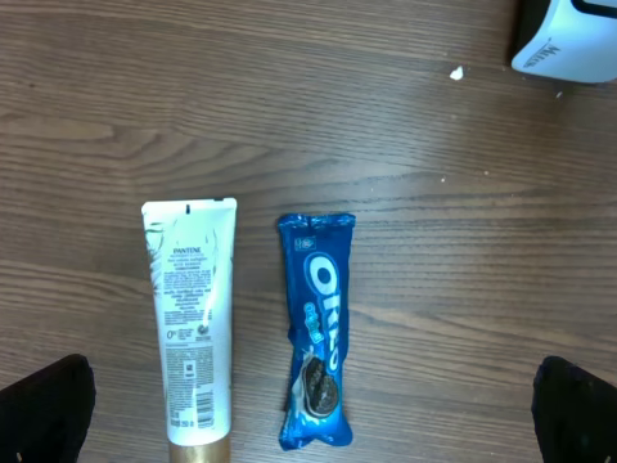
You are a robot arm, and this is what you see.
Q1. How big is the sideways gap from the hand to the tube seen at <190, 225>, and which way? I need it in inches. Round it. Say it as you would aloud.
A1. four inches left

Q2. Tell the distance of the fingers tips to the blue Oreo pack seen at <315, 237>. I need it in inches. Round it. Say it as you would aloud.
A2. nine inches

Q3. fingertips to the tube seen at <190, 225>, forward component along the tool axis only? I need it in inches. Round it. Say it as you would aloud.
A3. nine inches

